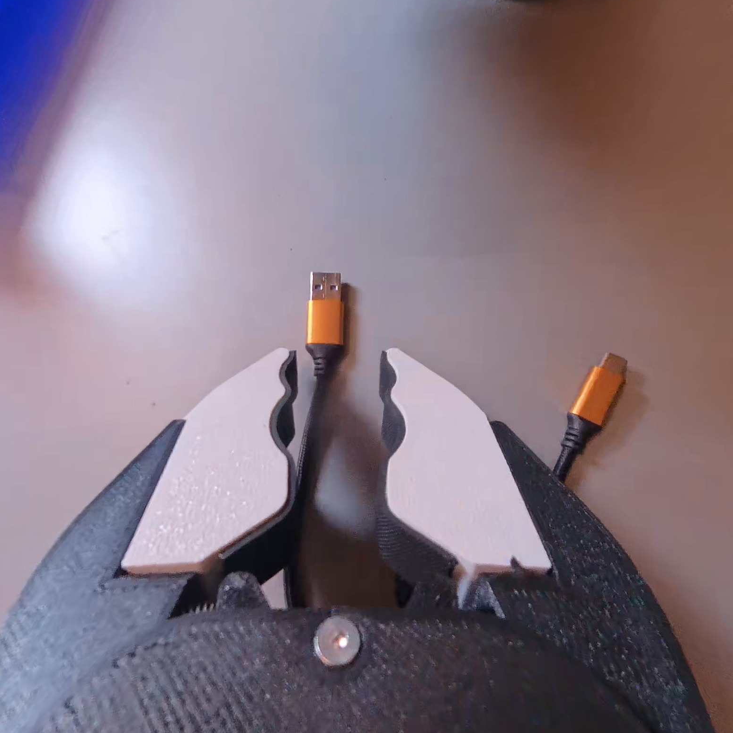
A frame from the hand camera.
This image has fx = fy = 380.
How far away from the viewer does the grey table at column 377, row 147 sit, in centimetres? A rough figure will do. Reply in plain English.
Answer:
Roughly 17 centimeters.
Depth estimate for the spot at column 22, row 70, please. In centimetres, please. A rough figure will do. Reply in plain English.
Answer:
It's about 18 centimeters away.
how much deeper in the frame is the spot at column 511, row 548 than the spot at column 14, row 732
In centimetres, please. A rough figure will do. Reply in plain English.
Answer:
My estimate is 3 centimeters.
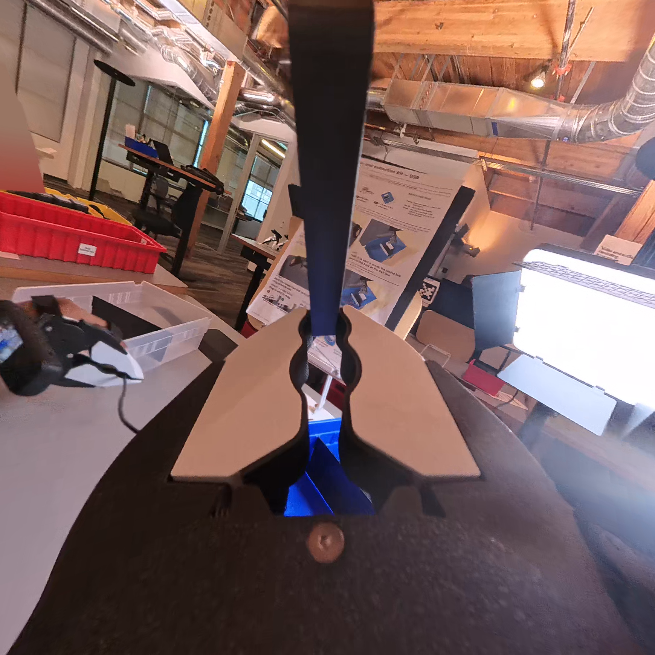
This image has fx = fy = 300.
How far away from the viewer does the blue bin at column 322, row 477 sit, in centimetres? A rough figure will do. Reply in plain English.
Answer:
Roughly 49 centimeters.
Depth estimate for the spot at column 228, row 8, please. In centimetres, please. A rough figure will do. Reply in plain English.
Answer:
It's about 364 centimeters away.
how much deeper in the frame is the grey table at column 43, row 477 than the black hub at column 330, row 156
In centimetres, please. A rough figure will do. Reply in plain English.
Answer:
My estimate is 30 centimeters.
